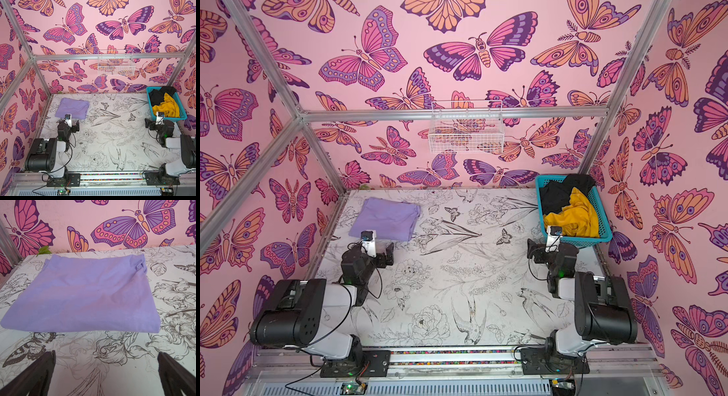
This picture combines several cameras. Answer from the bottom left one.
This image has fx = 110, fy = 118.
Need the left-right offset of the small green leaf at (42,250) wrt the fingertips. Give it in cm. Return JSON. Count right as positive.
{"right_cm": -22.9}
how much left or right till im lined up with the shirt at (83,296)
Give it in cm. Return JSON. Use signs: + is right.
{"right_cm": -4.4}
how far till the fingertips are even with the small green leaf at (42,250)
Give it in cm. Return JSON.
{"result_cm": 36.5}
